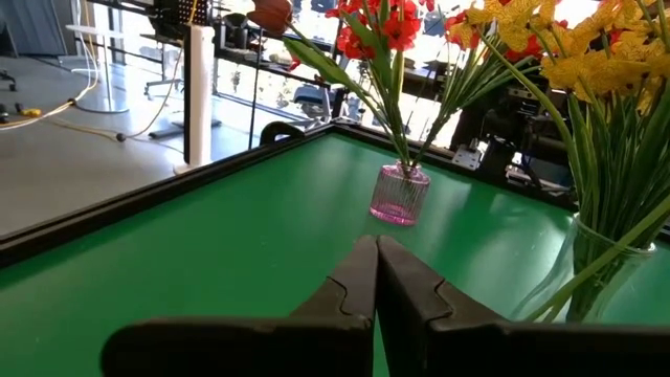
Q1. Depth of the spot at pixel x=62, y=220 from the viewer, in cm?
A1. 30.6 cm

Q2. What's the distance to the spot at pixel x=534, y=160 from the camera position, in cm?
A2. 68.6 cm

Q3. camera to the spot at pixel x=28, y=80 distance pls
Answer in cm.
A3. 318.3 cm

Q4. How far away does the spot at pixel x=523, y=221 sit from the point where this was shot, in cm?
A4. 56.2 cm

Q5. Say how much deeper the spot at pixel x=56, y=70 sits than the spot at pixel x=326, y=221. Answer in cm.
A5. 320.1 cm

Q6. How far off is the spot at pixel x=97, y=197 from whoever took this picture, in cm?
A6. 179.6 cm

